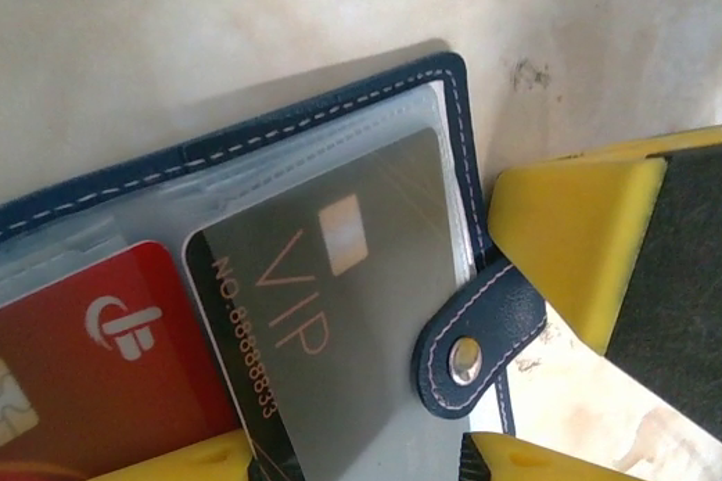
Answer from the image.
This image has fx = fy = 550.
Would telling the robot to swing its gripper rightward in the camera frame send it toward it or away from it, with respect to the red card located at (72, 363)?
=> away from it
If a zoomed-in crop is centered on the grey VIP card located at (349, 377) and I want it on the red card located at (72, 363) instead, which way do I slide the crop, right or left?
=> left
